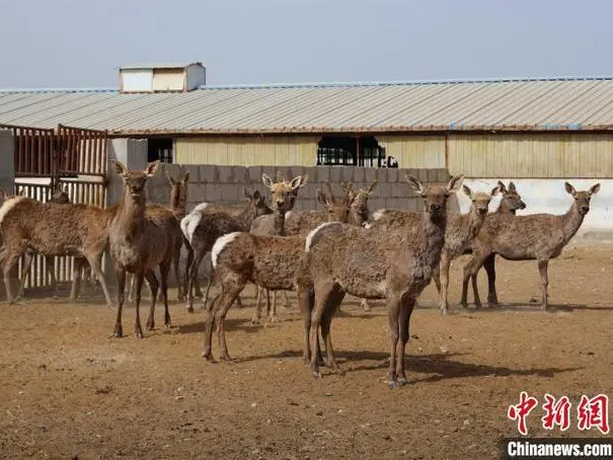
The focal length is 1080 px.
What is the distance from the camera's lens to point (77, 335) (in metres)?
13.3

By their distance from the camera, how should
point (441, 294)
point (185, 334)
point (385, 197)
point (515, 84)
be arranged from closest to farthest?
point (185, 334)
point (441, 294)
point (385, 197)
point (515, 84)

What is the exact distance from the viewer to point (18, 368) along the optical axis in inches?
440

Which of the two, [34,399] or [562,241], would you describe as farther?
[562,241]

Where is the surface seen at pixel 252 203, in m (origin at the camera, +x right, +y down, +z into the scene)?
(-0.85, -0.43, 17.20)

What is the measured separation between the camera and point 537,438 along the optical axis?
830 centimetres

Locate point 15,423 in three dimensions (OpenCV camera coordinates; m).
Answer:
(-2.37, 1.57, 8.80)

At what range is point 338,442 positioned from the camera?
8.21 metres

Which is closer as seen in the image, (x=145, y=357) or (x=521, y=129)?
(x=145, y=357)

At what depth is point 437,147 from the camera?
30625 mm

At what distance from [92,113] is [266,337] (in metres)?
26.5

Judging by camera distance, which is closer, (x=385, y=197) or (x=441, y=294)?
(x=441, y=294)

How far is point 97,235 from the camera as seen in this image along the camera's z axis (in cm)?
1636

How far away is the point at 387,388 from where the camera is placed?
10199 mm

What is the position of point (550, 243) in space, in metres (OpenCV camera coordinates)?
(3.80, 0.21, 16.84)

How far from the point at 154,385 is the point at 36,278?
8473mm

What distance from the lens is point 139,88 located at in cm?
4182

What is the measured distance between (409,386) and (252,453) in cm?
277

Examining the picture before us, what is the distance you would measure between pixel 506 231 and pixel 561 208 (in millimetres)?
12365

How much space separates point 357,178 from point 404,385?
49.0 ft

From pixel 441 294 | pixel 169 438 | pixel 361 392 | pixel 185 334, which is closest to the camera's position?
pixel 169 438

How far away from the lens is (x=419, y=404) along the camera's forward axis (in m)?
9.53

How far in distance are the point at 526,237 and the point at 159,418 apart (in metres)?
9.32
